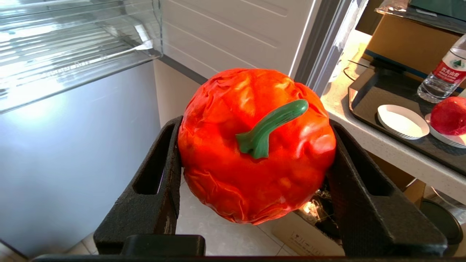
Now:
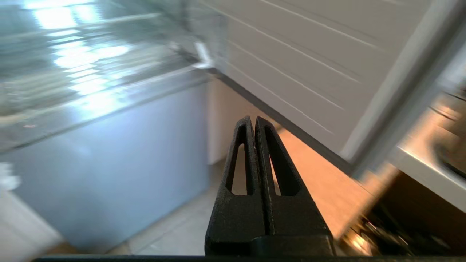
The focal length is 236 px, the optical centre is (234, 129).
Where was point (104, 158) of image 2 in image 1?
[44, 148]
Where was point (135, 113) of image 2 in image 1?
[75, 99]
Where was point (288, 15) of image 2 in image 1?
out of view
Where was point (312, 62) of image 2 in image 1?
[237, 32]
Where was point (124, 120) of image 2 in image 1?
[64, 107]
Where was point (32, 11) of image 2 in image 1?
out of view
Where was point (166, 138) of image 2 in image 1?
[113, 125]
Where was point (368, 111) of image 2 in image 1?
[284, 69]
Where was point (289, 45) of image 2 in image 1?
[217, 19]
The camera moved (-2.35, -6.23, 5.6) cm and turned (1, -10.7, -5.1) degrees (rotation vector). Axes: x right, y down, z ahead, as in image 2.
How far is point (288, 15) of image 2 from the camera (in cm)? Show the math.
In image 1: out of view, so can't triangulate
Depth by eye ≈ 38.4 cm
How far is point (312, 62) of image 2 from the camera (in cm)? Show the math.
In image 1: (237, 32)
Lens distortion: small
Corrected for the turn = (237, 32) rotated by (-1, 10.7, 5.1) degrees = (290, 37)
Shift in y = 37 - 62 = -25 px
Pixels from centre = 37 - 129 = -92 px
Depth = (focal length × move down - pixels from centre × move ahead) / shift = (236 × (-6.23) - (-92) × 5.6) / (-25) = (-1470.28 - (-515.2)) / (-25) = -955.08 / (-25) = 38.2 cm
